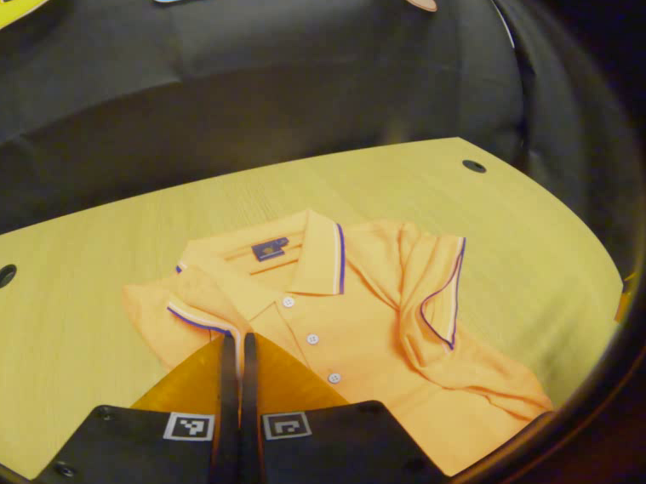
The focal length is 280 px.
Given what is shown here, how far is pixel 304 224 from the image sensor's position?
12.96 inches

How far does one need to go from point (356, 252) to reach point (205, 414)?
241 millimetres

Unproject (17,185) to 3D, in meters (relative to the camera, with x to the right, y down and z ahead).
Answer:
(-0.547, -0.112, 0.246)

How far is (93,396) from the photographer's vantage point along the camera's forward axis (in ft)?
0.440

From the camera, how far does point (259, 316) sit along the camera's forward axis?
231 millimetres

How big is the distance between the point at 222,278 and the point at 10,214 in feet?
1.691

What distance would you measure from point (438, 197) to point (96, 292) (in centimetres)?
49.6

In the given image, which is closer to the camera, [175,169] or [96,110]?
[96,110]

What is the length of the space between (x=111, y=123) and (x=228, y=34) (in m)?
0.257

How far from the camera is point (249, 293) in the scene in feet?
0.807

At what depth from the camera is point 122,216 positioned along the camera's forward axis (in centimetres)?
33.5

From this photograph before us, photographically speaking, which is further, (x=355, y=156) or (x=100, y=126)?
(x=355, y=156)

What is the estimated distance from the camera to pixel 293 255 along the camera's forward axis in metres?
0.289

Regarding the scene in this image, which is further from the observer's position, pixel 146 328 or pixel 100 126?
pixel 100 126

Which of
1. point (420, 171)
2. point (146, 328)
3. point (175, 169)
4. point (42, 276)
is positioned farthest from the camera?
point (420, 171)

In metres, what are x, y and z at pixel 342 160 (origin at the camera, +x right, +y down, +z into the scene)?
(0.043, -0.171, 0.495)

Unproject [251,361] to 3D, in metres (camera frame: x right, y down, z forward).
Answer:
(-0.029, 0.064, 0.112)

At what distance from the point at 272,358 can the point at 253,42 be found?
18.29 inches

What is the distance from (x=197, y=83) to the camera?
32.5 cm

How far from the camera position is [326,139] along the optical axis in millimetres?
495

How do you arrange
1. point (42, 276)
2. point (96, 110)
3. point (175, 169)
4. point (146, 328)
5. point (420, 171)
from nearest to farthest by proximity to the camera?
point (146, 328) < point (42, 276) < point (96, 110) < point (175, 169) < point (420, 171)

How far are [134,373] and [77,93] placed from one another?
0.464m

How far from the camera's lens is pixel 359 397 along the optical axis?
176mm
